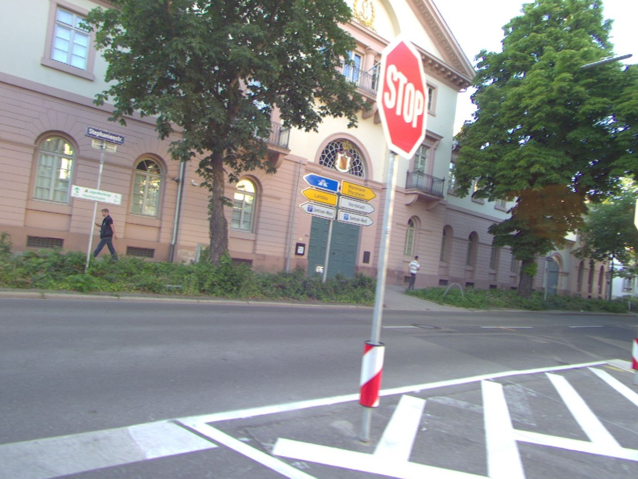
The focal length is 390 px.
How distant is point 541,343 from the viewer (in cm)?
997

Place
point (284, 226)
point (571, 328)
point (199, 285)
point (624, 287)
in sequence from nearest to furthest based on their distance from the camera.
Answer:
point (199, 285), point (571, 328), point (284, 226), point (624, 287)

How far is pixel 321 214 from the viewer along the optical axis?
13545mm

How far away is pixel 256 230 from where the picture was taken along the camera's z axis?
17922 mm

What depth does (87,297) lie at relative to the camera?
848 centimetres

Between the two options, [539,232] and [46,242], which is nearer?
[46,242]

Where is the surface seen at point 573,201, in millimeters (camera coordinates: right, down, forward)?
(13184, -1891, 20383)

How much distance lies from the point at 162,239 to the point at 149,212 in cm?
122

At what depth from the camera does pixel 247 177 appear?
1763 centimetres

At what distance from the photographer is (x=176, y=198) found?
16.2m

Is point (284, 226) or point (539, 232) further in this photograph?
point (539, 232)

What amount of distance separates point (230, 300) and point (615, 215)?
30.7 meters

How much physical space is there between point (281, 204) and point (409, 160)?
1522 centimetres

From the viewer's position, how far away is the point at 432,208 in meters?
23.9

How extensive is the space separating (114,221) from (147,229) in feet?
7.51

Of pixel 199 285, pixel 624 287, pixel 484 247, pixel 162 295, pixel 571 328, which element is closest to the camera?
pixel 162 295

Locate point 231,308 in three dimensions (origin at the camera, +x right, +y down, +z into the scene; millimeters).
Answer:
(-2141, 1617, 9565)

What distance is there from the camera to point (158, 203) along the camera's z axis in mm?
16141

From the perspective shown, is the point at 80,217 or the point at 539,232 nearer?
the point at 80,217

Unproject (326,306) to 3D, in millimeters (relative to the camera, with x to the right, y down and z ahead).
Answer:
(247, 2014, 12264)

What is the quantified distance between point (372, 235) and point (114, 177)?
13231mm

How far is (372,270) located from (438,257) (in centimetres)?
552

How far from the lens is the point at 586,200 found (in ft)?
65.6
